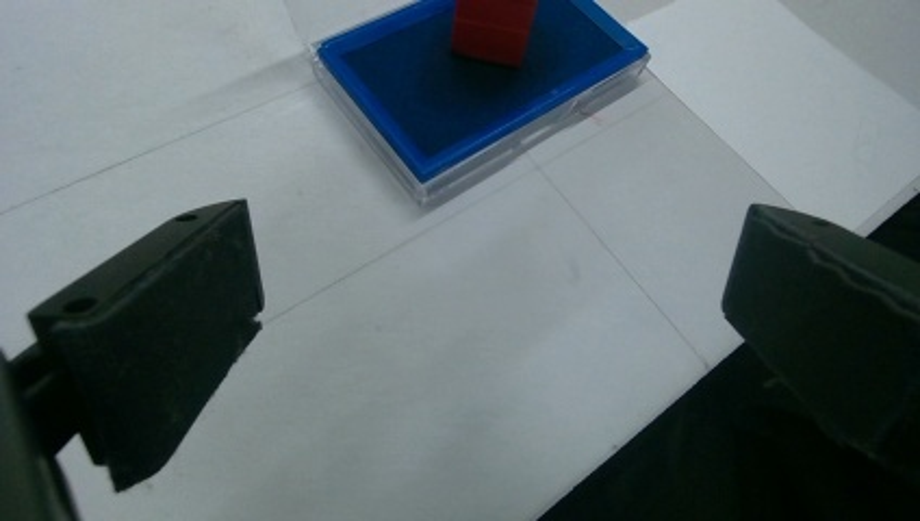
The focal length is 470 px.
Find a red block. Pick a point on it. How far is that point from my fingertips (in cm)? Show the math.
Where the fingertips would meet: pixel (480, 240), depth ≈ 10.8 cm
Red block: pixel (495, 29), depth ≈ 19.8 cm
Forward = object depth - fingertip depth = 19.8 - 10.8 = 9.0 cm
Right of the fingertips ≈ 1.0 cm
Down from the fingertips ≈ -9.3 cm
Total distance = √(forward² + right² + down²) = √(9.0² + 1.0² + (-9.3)²) = 13.0 cm
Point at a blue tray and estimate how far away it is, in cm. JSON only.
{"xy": [478, 92], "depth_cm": 20.6}
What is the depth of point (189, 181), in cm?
19.1
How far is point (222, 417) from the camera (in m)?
0.156
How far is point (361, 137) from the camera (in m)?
0.208
